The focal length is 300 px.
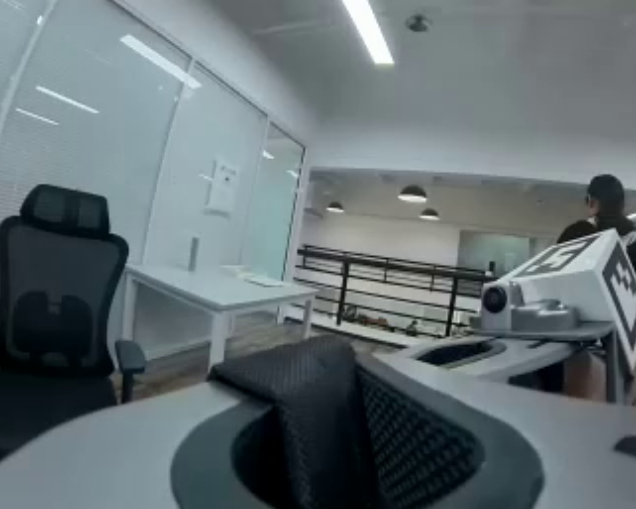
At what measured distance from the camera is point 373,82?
126.12 inches

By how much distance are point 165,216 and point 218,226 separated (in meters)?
0.58

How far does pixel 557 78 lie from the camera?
7.493ft

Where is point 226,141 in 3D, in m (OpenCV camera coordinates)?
(-0.827, -0.988, 2.503)

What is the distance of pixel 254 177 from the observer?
2.95 meters

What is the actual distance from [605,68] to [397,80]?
2.45 meters

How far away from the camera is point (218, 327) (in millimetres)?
1435

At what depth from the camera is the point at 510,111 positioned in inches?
103.34

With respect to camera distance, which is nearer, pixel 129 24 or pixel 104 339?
pixel 104 339

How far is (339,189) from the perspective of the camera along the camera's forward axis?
4.82 m

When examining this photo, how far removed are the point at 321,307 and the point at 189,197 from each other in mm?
2645

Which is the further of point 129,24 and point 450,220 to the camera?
point 450,220

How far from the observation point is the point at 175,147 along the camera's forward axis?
2.04m

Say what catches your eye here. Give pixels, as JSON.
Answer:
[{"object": "chair", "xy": [54, 329]}, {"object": "mesh strap", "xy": [351, 488]}]

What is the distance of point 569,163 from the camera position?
2.42 m

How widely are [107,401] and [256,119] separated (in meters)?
2.64

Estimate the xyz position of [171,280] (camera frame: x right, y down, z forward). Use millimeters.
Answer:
(-872, 166, 1724)

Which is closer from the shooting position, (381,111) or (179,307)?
(179,307)
